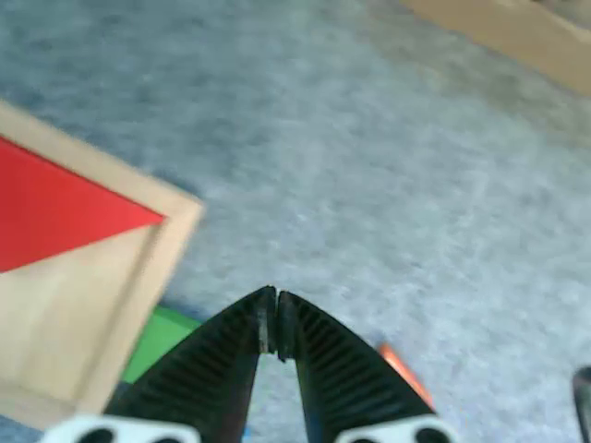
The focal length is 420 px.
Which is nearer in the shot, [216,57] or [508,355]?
[216,57]

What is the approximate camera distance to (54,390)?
0.608 ft

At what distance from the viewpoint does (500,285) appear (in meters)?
0.184

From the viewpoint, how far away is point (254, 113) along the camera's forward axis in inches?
6.39

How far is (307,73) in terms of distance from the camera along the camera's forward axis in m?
0.160

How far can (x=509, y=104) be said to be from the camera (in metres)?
0.166

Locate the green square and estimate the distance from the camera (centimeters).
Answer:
[161,341], 17.2 centimeters

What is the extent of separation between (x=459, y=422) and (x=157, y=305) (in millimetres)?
150

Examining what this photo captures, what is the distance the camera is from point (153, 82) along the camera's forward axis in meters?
0.158

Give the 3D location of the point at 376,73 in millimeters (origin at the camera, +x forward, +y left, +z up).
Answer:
(161, -27, 57)

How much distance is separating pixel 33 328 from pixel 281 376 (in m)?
0.108

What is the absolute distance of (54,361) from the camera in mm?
182

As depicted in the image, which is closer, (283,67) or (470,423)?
(283,67)

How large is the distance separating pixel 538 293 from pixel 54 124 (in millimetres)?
212

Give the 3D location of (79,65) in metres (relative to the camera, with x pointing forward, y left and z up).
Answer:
(0.155, 0.084, 0.058)

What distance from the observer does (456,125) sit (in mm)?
167

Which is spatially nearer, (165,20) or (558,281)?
(165,20)

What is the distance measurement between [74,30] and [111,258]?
88mm
